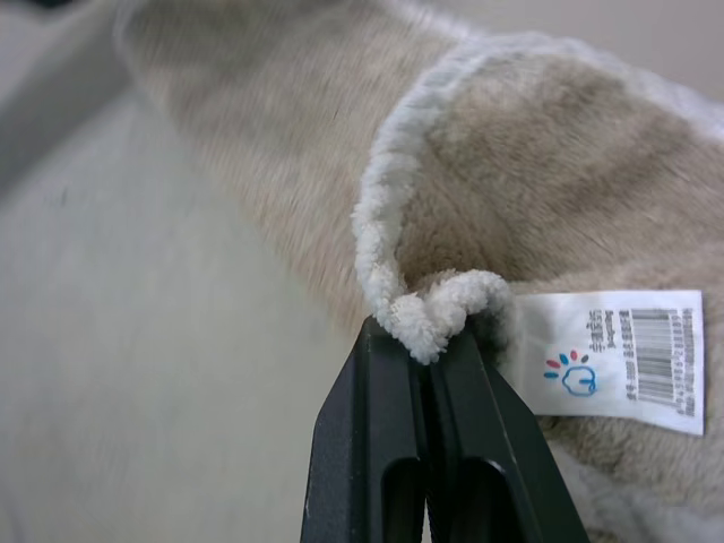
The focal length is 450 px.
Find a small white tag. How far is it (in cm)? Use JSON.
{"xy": [617, 353], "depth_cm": 9.0}
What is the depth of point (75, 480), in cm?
15.2
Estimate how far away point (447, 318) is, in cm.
7.3
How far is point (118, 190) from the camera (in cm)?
19.9
